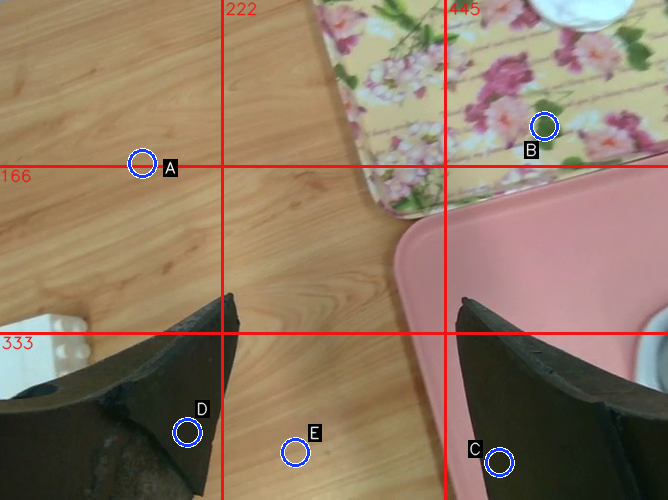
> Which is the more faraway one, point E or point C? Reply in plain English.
Of the two, point E and point C, the farther is point E.
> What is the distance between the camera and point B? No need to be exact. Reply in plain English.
From the lens, point B is about 301 millimeters away.
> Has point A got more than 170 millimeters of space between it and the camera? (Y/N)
Y.
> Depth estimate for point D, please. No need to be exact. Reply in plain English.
Looking through the camera, point D is about 103 millimeters away.
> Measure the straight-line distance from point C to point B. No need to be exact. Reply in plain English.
The vector from point C to point B has a length of 259 millimeters.
